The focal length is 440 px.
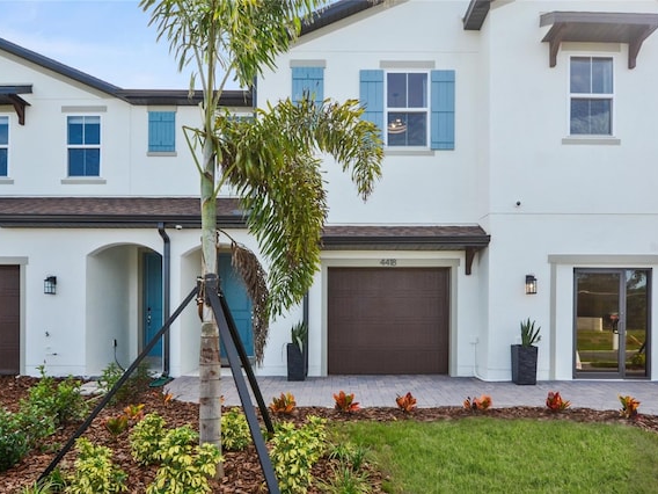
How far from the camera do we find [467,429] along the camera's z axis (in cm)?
573

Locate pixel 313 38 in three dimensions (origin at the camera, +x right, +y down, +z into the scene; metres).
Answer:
(-0.33, -4.39, 9.32)

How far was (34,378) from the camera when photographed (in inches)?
338

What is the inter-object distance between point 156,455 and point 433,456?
9.62ft

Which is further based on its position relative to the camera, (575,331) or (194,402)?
(575,331)

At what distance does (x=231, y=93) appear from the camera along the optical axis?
33.7 ft

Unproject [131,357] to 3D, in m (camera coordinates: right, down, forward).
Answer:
(-4.72, 2.64, 10.48)

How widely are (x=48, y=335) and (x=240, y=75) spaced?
7485 mm

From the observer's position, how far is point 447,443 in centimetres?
529

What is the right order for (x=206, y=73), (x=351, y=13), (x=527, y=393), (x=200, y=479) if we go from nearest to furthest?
(x=200, y=479)
(x=206, y=73)
(x=527, y=393)
(x=351, y=13)

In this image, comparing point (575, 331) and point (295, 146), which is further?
point (575, 331)

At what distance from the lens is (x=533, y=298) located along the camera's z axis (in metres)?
8.74

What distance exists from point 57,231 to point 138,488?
266 inches

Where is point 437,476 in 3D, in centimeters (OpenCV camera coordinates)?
(111, 235, 456)

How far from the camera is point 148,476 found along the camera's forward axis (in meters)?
4.15

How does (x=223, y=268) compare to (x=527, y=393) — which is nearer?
(x=527, y=393)

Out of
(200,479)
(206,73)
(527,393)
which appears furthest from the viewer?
(527,393)

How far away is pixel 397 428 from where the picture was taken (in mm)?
5705

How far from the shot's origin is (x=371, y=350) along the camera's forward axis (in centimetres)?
937

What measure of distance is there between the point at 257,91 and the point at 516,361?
7.55 metres

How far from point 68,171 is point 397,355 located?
8517 mm

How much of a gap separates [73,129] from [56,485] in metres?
8.67

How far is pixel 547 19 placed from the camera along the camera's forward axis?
850 cm
